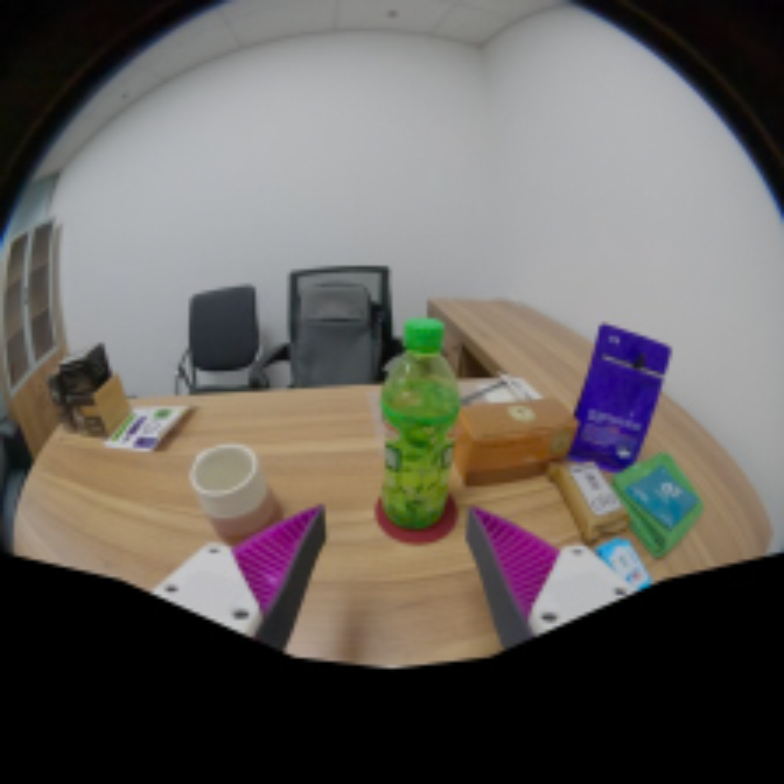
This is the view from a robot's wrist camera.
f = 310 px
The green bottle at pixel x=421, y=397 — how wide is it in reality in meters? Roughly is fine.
Around 0.05 m, I'd say.
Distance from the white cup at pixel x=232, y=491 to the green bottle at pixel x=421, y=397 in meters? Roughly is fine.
Somewhere around 0.18 m.
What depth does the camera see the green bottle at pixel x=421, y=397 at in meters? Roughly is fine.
0.22 m or so.
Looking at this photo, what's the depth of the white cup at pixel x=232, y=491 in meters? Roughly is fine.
Somewhere near 0.23 m.
